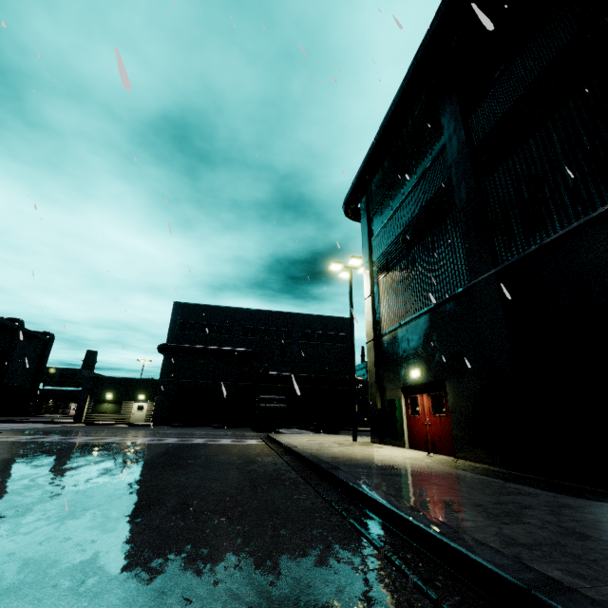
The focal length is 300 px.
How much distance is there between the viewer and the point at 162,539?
3373 mm

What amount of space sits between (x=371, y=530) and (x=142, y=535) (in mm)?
2647

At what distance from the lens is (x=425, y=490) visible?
487 cm

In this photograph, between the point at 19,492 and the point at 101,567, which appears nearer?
the point at 101,567

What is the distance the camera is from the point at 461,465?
7762 millimetres

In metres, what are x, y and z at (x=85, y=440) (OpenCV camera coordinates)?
(-10.59, 6.59, 14.70)

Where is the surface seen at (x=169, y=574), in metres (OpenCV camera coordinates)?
(-1.17, 2.34, 2.64)

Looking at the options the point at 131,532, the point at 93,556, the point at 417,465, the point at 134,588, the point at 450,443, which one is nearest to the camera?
the point at 134,588

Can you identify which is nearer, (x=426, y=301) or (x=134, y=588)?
(x=134, y=588)

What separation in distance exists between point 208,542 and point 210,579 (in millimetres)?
813

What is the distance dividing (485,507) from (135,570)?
410 centimetres

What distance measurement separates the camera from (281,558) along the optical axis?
300 centimetres

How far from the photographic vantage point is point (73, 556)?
2.91m

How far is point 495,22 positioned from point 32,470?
17.7 m

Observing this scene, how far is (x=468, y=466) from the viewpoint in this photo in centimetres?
764

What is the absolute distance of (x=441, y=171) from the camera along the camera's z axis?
37.8 feet

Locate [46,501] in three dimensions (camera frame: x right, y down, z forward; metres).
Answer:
(-3.95, 3.02, 4.66)

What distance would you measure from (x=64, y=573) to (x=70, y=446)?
1200 centimetres

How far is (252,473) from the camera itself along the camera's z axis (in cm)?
741

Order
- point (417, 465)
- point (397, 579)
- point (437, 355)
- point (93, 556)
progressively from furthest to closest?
point (437, 355)
point (417, 465)
point (93, 556)
point (397, 579)

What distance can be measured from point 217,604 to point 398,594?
1.42 meters

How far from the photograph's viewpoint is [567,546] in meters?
2.78

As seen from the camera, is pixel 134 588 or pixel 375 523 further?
pixel 375 523
